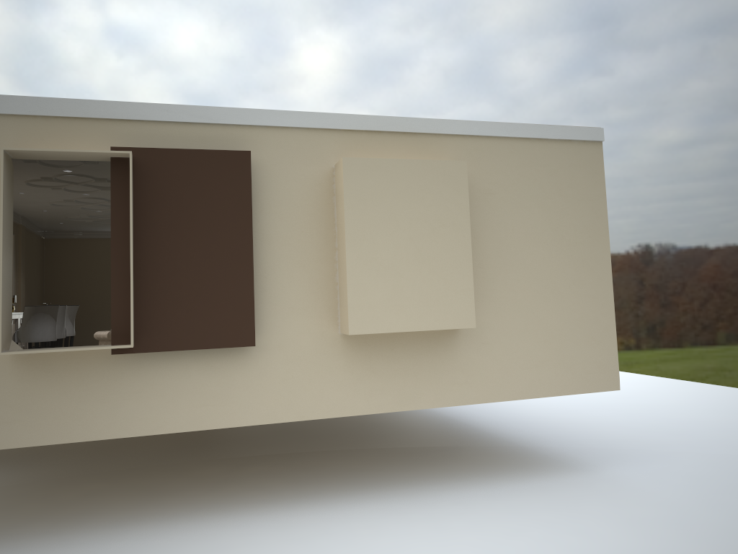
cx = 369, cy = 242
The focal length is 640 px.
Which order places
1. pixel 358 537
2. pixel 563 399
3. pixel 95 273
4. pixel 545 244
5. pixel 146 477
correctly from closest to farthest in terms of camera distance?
1. pixel 358 537
2. pixel 545 244
3. pixel 146 477
4. pixel 563 399
5. pixel 95 273

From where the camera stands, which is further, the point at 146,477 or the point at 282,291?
the point at 146,477

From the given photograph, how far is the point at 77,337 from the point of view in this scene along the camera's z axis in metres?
12.2

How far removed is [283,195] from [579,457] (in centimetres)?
389

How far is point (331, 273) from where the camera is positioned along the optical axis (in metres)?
5.09

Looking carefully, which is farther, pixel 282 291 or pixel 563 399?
pixel 563 399

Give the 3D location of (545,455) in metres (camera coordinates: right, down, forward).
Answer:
(1.76, 2.13, 6.39)

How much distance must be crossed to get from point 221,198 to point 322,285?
3.38 feet

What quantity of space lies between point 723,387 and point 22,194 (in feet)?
35.3

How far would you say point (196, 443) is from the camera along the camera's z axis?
25.0 ft

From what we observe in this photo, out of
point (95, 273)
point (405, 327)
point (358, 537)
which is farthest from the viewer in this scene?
point (95, 273)

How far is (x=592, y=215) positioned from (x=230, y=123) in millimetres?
3326

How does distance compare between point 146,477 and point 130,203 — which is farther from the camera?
point 146,477

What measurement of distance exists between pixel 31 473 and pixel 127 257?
11.3ft

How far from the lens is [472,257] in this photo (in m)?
5.46

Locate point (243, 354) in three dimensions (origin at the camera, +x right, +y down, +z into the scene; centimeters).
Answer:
(-95, 84, 482)

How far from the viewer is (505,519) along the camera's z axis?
462cm

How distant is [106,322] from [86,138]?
8618 millimetres

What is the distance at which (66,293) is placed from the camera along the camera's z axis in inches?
481

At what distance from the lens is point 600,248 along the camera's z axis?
585 centimetres

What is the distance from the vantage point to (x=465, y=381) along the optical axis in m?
5.33

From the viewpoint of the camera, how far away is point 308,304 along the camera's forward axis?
5005mm

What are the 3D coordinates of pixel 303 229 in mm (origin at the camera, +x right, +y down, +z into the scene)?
(-522, -103, 5050)
